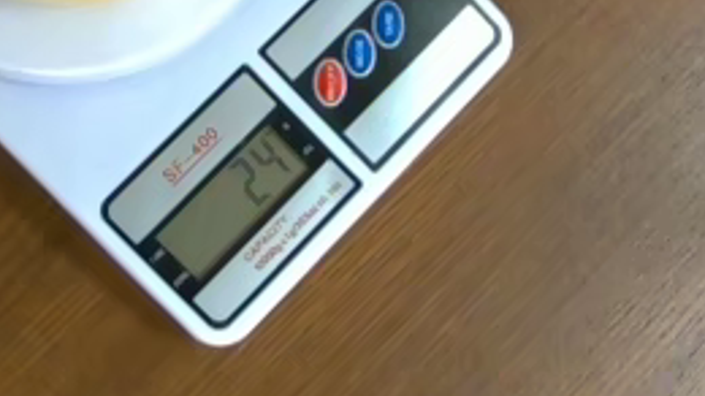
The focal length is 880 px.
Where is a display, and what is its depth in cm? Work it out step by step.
Position in the image: (258, 177)
Opposite edges: (176, 260), (289, 147)
Span in pixels = sqrt((289 - 176)^2 + (260 - 147)^2) = 160 px
Physical span: about 5.2 cm
Depth = focal length * physical span / span in pixels = 880 * 5.2 / 160 = 28.6 cm
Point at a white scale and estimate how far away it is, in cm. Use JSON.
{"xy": [218, 109], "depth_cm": 28.7}
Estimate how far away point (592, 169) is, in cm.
31.5
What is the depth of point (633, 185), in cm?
31.5
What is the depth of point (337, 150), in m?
0.292
